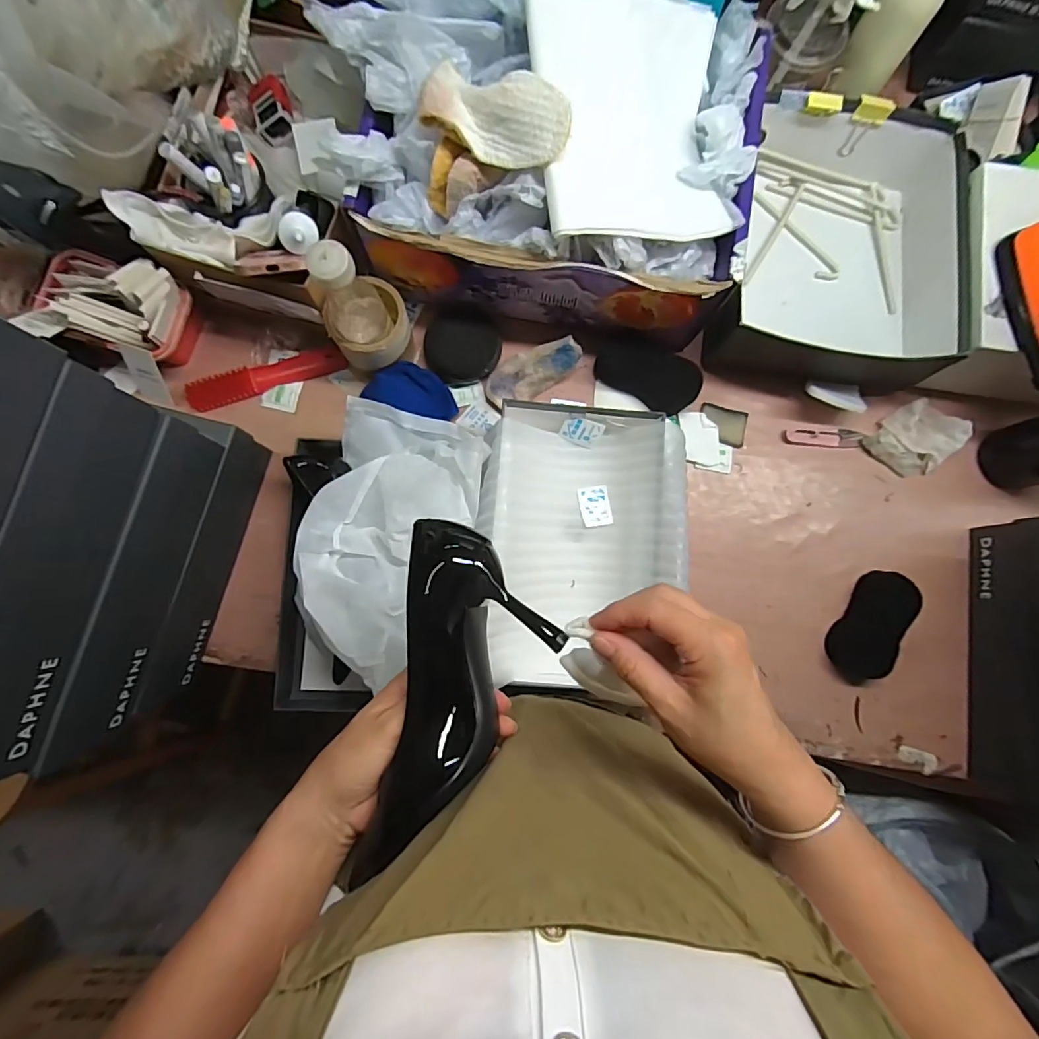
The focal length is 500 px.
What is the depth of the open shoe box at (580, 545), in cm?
56.0
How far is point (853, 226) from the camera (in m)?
0.574
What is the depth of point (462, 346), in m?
0.608
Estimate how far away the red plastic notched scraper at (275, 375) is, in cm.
62.6
